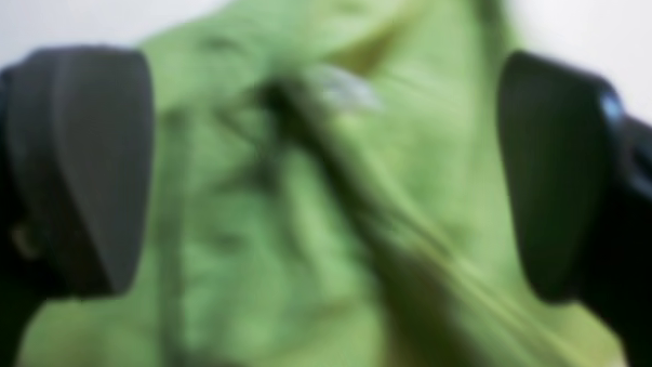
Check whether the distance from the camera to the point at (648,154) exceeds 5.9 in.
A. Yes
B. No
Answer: B
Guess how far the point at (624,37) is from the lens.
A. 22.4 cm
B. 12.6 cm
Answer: A
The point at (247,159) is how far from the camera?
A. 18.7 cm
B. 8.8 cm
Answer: A
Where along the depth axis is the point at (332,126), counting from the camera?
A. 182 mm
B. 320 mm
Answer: A
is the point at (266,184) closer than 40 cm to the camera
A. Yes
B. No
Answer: A
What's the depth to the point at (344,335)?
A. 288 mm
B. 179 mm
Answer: B
